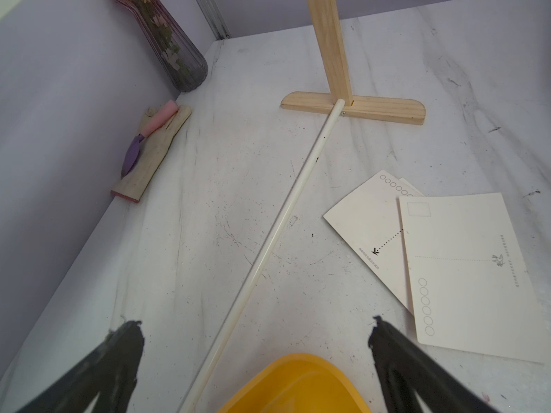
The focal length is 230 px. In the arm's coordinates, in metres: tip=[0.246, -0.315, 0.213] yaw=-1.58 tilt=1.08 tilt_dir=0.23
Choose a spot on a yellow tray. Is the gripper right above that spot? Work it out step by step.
Yellow tray: pixel (292, 382)
Going straight down, the gripper lands at: (334, 349)
Offset right in the image ≈ -0.045 m
Offset up in the image ≈ -0.026 m
Image right, in the arm's axes = (cos(yaw), sin(yaw)) = (cos(-1.58), sin(-1.58)) = (-0.009, -1.000)
Image up, in the arm's axes = (-sin(yaw), cos(yaw)) = (1.000, -0.009)
Move = offset right × image right + offset up × image up = -0.045 × (-0.009, -1.000) + (-0.026) × (1.000, -0.009) = (-0.026, 0.045) m
Goal = tip + move = (0.246, -0.315) + (-0.026, 0.045) = (0.220, -0.270) m
Distance to move = √((-0.026)² + 0.045²) = 0.052 m
Lined up (within 0.02 m)? 0.052 ≥ 0.02, so no
